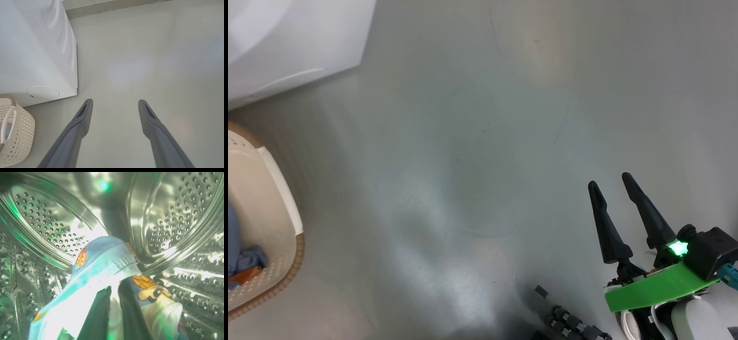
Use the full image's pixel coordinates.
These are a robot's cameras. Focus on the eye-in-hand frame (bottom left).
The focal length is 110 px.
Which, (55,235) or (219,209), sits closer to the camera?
(219,209)

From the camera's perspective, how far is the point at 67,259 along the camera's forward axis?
33.2 centimetres

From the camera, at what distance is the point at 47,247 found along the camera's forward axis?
312 mm

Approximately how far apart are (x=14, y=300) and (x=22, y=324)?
0.153ft

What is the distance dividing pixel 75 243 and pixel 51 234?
0.210ft

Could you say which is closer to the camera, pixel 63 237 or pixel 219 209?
pixel 219 209

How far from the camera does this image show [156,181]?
0.223 meters

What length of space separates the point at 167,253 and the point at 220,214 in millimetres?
127

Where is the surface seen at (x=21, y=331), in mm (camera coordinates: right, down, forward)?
(-157, 131, 202)

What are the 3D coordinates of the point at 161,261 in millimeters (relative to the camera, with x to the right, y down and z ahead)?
(125, 14, 288)

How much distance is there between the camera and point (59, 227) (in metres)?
0.296

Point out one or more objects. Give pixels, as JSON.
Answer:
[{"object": "steel drum", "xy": [179, 206]}, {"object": "blue printed garment", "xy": [104, 258]}]

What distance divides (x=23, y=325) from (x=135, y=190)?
0.335m

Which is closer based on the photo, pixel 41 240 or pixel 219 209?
pixel 219 209

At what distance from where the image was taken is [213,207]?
0.654 ft

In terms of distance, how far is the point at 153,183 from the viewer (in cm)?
22.7

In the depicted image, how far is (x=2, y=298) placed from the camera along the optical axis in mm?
209

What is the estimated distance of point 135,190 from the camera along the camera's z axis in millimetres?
237
